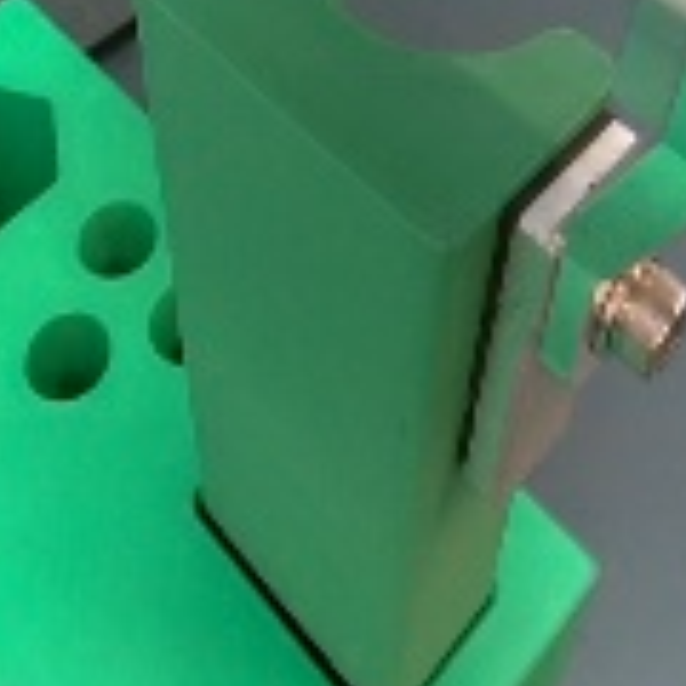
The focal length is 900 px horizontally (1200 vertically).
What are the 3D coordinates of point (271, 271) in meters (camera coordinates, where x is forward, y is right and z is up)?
(0.132, -0.011, 0.008)

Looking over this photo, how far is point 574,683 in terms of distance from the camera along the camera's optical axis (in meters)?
0.23

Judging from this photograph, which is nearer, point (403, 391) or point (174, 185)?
point (403, 391)

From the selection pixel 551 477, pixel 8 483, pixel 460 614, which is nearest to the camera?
pixel 460 614

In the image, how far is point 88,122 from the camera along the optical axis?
266mm

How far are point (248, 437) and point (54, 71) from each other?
15.5 centimetres

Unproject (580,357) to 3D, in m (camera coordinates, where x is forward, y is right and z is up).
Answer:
(0.110, 0.028, -0.001)

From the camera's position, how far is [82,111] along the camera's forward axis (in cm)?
26.9

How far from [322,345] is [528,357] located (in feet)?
0.10

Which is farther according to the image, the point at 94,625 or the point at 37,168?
the point at 37,168

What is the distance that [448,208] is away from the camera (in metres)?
0.11

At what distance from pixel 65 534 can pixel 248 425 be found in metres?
0.06

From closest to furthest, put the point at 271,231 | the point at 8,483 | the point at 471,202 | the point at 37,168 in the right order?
1. the point at 471,202
2. the point at 271,231
3. the point at 8,483
4. the point at 37,168

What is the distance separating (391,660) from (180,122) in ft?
0.26

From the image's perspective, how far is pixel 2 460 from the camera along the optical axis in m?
0.21

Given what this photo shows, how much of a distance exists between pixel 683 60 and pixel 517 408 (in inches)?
1.60

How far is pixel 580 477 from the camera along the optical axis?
26.6 cm

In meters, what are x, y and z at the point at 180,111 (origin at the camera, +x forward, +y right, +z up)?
(0.133, -0.024, 0.025)

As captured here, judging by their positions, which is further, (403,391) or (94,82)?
(94,82)

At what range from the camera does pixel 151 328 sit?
23.0 cm

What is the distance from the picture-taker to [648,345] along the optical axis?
10.5 centimetres

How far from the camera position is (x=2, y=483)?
0.20 m

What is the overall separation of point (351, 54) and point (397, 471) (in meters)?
0.04
